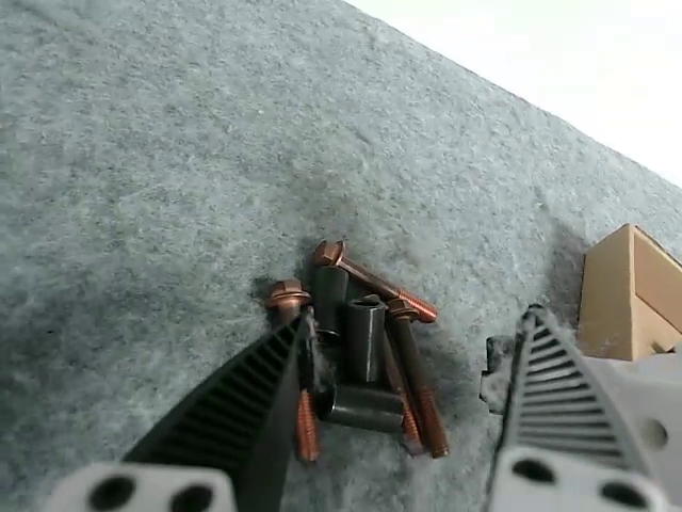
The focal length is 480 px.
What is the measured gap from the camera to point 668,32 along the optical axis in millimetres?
451

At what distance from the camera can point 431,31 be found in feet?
1.462

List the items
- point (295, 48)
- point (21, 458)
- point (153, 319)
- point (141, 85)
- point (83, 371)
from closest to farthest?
point (21, 458) → point (83, 371) → point (153, 319) → point (141, 85) → point (295, 48)

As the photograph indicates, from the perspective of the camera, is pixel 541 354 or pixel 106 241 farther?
pixel 106 241

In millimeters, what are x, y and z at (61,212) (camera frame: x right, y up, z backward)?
(-110, 17, -191)

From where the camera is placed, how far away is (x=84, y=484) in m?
0.072

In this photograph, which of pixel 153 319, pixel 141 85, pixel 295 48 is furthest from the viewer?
pixel 295 48

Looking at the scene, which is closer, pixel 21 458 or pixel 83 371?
pixel 21 458

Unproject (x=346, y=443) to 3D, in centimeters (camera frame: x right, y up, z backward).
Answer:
(0.2, -7.7, -19.7)

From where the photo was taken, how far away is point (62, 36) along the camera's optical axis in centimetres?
24.1

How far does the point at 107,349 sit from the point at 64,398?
0.068 ft

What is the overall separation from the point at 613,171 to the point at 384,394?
17.76 inches

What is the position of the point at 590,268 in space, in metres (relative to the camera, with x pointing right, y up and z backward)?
(0.186, -0.009, -0.359)

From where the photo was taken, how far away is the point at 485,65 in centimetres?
47.5

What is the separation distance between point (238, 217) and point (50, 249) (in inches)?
3.16

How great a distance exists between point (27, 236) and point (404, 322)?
161mm

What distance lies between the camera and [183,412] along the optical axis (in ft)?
0.307

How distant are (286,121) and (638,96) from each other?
0.421 m

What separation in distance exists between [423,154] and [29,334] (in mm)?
269

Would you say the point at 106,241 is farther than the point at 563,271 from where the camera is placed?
No

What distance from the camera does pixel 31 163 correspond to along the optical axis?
19.6cm

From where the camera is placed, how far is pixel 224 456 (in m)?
0.084

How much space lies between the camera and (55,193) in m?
0.194
